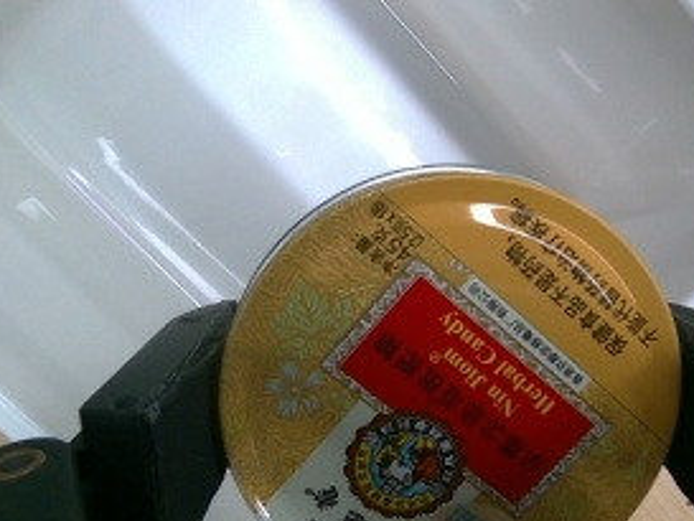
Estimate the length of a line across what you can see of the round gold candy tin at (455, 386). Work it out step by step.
Actual span ≈ 6.6 cm
Edge pixels: (222, 386), (677, 386)
Apparent span = 677 - 222 = 455 px
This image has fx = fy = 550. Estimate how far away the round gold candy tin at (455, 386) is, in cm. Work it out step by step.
Distance from the camera = focal length * actual span / apparent span = 550 * 6.6 / 455 = 8.0 cm
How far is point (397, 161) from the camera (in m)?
0.24
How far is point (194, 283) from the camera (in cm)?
24.1
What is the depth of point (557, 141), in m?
0.24
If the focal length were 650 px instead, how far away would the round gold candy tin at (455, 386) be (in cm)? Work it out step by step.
Distance from the camera = focal length * actual span / apparent span = 650 * 6.6 / 455 = 9.4 cm
